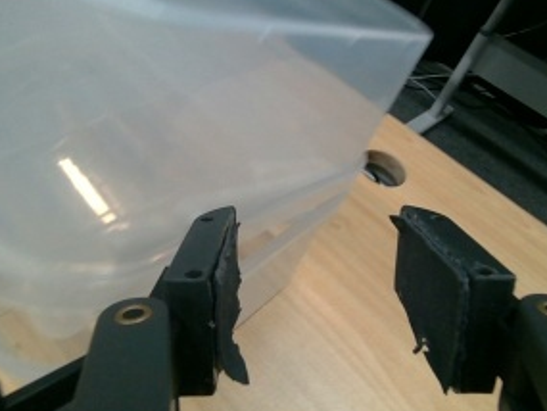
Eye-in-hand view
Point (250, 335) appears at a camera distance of 265 mm.
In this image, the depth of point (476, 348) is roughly 72 mm.
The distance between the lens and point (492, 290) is 69 mm.
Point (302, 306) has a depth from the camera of 287 mm.
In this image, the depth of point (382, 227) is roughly 352 mm.
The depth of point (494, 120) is 1823 mm.
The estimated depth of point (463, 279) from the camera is 71 mm.
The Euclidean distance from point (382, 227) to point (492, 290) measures 289 mm.
